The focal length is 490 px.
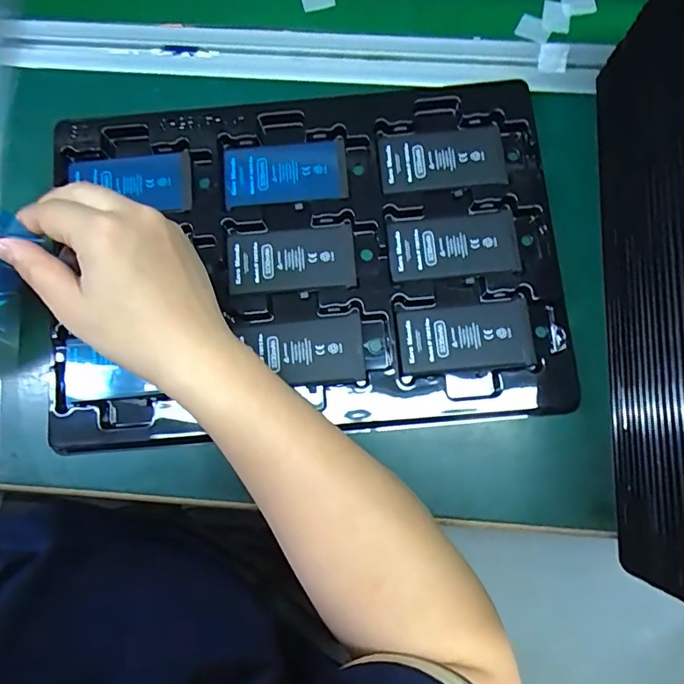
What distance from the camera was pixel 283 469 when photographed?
244 mm

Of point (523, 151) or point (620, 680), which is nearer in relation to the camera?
point (523, 151)

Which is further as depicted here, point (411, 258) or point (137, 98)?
point (137, 98)

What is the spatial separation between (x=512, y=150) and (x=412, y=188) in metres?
0.07

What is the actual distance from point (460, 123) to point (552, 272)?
0.12 metres

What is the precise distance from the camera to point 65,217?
241 mm

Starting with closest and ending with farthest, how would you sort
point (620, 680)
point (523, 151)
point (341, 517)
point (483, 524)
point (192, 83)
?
point (341, 517) < point (483, 524) < point (523, 151) < point (192, 83) < point (620, 680)

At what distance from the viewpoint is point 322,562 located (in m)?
0.24

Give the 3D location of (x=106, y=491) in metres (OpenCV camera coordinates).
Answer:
(-0.150, 0.095, 0.312)

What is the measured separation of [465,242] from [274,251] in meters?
0.13

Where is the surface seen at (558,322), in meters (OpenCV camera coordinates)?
(0.141, -0.013, 0.319)

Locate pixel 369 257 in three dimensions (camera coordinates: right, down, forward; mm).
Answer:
(19, -57, 332)

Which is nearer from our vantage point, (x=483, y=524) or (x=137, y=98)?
(x=483, y=524)

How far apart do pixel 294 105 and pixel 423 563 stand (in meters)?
0.30

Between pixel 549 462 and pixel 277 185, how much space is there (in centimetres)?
25.4

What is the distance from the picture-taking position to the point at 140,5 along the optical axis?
0.45 m

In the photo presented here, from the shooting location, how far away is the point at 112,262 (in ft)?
0.75

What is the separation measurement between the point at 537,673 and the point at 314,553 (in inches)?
36.19

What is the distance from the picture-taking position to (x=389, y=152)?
33.6 cm

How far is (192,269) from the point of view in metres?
0.27

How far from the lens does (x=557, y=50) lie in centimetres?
34.8

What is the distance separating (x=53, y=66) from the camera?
14.69 inches

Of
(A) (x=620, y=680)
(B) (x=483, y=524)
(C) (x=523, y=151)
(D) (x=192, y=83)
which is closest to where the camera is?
(B) (x=483, y=524)
